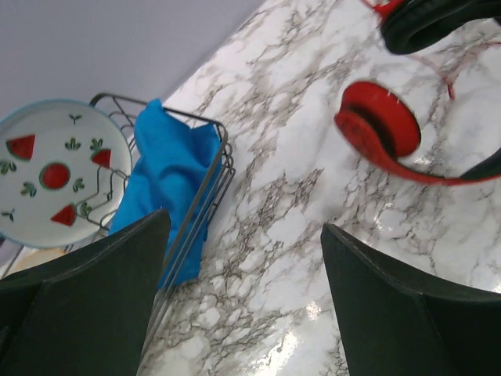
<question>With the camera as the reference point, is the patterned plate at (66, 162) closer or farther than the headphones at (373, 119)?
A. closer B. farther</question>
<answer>B</answer>
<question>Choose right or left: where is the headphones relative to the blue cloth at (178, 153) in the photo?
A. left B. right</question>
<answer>B</answer>
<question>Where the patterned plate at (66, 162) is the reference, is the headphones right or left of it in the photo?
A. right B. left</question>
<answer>A</answer>
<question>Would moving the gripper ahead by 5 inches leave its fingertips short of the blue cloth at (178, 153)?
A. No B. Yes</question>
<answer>B</answer>
